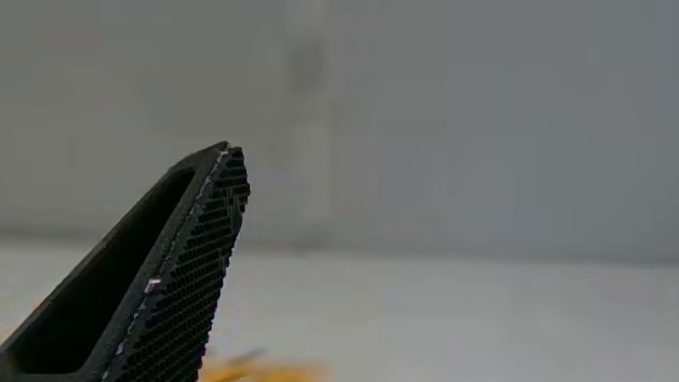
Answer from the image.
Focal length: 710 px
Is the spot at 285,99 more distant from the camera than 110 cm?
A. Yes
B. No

B

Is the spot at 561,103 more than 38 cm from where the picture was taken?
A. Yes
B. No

A

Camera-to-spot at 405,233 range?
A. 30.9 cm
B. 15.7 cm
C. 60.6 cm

C

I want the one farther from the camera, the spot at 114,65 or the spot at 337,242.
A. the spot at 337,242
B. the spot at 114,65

A

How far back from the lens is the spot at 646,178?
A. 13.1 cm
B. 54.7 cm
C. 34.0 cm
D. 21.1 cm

B

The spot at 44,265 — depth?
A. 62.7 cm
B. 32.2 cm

A

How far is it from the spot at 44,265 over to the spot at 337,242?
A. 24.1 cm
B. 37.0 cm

A

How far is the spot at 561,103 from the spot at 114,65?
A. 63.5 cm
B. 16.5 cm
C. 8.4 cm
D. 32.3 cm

D

